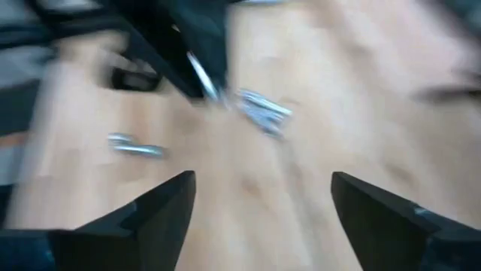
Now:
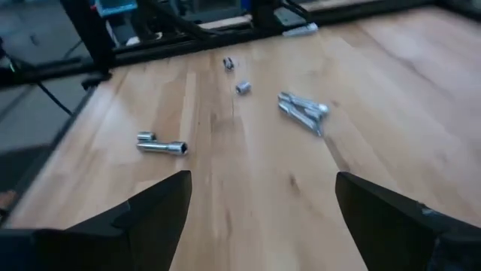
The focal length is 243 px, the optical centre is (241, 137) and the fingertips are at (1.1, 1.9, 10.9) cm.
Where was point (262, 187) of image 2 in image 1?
[226, 188]
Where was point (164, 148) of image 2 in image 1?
[140, 151]
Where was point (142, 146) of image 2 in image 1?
[119, 148]
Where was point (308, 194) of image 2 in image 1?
[263, 194]
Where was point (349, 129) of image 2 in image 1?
[303, 131]
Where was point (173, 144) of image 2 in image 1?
[147, 147]
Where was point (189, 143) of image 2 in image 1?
[162, 146]
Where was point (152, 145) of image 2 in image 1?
[127, 148]
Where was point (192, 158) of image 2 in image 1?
[165, 161]
